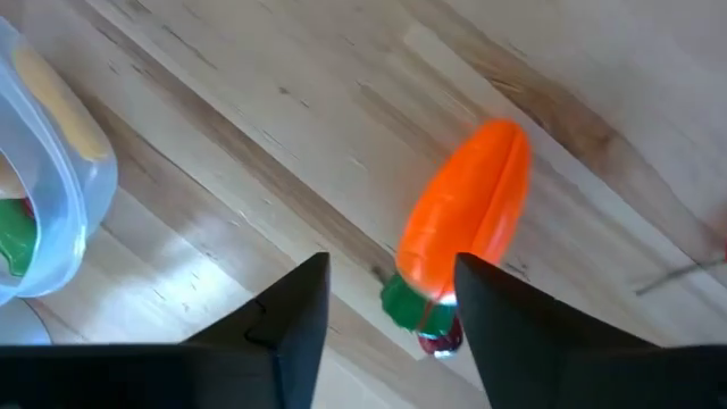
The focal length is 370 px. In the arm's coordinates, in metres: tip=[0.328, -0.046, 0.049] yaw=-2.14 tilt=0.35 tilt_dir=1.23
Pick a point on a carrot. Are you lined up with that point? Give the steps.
Carrot: pixel (467, 222)
Going straight down, the gripper lands at: (419, 232)
Error right in the image: about 0.016 m
Error up in the image: about 0.007 m
Image right, in the arm's axes = (cos(yaw), sin(yaw)) = (cos(-2.14), sin(-2.14)) = (-0.539, -0.842)
Image up, in the arm's axes = (-sin(yaw), cos(yaw)) = (0.842, -0.539)
Move = error right * image right + error up * image up = 0.016 * (-0.539, -0.842) + 0.007 * (0.842, -0.539) = (-0.003, -0.017) m
Goal = tip + move = (0.328, -0.046) + (-0.003, -0.017) = (0.325, -0.063) m
Distance to move = sqrt((-0.003)^2 + (-0.017)^2) = 0.017 m
Lined up (within 0.02 m)? 0.017 < 0.02, so yes
